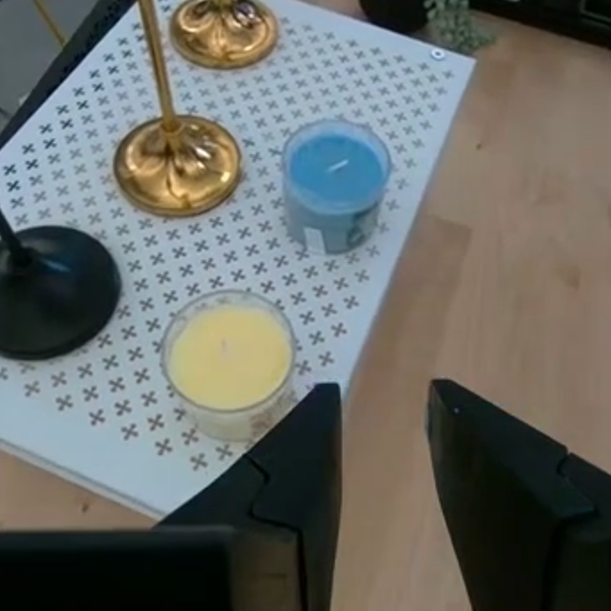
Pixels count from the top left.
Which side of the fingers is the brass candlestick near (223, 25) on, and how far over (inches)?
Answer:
2.9 inches left.
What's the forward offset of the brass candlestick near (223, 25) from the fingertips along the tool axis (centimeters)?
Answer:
28.5 centimeters.
